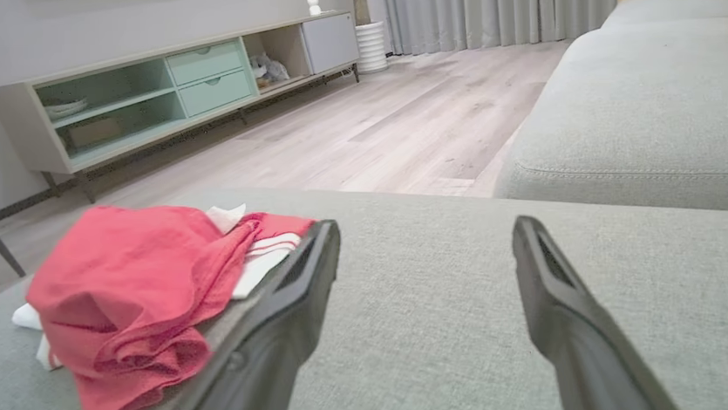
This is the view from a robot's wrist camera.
Q: Has the spot at pixel (26, 30) got more than 2.7 metres of space between it and the camera?
[A] Yes
[B] No
A: [B]
Q: Has the spot at pixel (724, 22) got more than 0.61 metres of space between it and the camera?
[A] Yes
[B] No
A: [A]
Q: Has the spot at pixel (219, 45) got more than 4 metres of space between it and the camera?
[A] Yes
[B] No
A: [B]
Q: Has the spot at pixel (289, 8) got more than 5.4 metres of space between it and the camera?
[A] Yes
[B] No
A: [B]
Q: Has the spot at pixel (614, 136) got more than 0.3 metres of space between it and the camera?
[A] Yes
[B] No
A: [A]
Q: Has the spot at pixel (702, 249) got more than 0.61 metres of space between it and the camera?
[A] Yes
[B] No
A: [B]
Q: How far is the spot at pixel (27, 388) from me, looking through this camera?
[A] 0.94 metres
[B] 0.31 metres
[C] 0.45 metres
[D] 0.65 metres
A: [B]
